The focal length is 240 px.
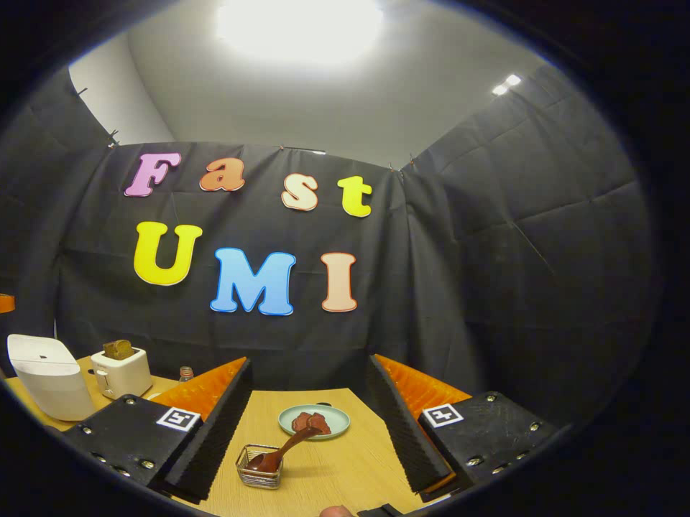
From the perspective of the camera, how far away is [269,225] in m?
1.041

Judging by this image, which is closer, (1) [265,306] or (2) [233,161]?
(1) [265,306]

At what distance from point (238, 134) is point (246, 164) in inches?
80.12

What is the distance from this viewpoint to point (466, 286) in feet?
2.639

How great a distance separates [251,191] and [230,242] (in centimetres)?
32.6

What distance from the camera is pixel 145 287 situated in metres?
0.722

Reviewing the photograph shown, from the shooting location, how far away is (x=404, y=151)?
9.357 feet

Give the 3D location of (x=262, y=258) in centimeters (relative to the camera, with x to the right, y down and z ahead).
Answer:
(-36.6, -0.2, 98.7)

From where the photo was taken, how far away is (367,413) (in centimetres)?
56.0

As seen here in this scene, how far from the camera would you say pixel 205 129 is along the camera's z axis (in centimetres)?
217.1

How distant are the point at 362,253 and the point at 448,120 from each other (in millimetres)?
2412

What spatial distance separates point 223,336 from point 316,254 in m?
0.602

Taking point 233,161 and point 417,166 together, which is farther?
point 417,166

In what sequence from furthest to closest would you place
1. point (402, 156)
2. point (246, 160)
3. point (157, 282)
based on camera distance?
point (402, 156) → point (246, 160) → point (157, 282)

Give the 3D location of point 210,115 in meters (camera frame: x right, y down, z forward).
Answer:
(-1.529, -2.026, 1.938)

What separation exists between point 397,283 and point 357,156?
262.5 cm

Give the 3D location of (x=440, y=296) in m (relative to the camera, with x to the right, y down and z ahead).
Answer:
(0.399, 0.175, 0.888)

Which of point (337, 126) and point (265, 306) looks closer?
point (265, 306)

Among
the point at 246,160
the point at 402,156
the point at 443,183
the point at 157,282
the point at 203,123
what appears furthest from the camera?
the point at 402,156

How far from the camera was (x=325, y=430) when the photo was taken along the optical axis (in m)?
0.435

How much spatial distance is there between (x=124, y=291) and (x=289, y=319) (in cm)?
79.8

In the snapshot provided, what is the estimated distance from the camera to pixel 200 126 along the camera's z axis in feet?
6.791

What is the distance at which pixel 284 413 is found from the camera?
512 mm
